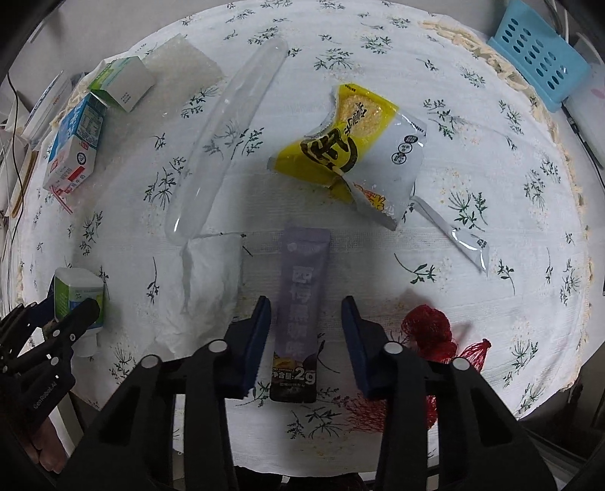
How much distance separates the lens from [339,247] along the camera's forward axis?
0.436 feet

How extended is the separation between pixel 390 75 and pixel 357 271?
175mm

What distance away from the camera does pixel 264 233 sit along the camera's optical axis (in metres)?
0.136

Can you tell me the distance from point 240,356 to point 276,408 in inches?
2.92

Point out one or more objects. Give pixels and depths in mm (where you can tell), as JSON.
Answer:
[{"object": "blue basket", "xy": [537, 53]}, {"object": "tissue", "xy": [212, 272], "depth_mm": 133}, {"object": "yellow wrapper", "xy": [352, 147], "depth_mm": 138}, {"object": "bottle", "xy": [78, 293]}, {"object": "clear tube", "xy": [223, 132]}, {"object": "purple sachet", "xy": [303, 295], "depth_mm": 127}]

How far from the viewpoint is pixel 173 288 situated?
13.3 cm

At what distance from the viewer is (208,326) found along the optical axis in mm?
128

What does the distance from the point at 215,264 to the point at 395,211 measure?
0.361 ft

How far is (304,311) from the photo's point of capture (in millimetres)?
125

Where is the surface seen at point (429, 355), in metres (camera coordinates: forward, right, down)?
(0.100, 0.063, 0.057)

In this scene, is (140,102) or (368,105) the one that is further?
(140,102)

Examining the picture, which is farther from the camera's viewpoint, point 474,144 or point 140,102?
point 140,102

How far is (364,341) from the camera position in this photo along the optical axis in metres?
0.082

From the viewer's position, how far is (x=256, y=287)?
0.430 feet

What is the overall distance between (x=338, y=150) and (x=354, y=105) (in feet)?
0.129

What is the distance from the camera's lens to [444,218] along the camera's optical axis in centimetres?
13.2

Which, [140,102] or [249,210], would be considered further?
[140,102]

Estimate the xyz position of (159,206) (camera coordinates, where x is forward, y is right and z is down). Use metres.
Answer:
(0.143, -0.109, -0.030)
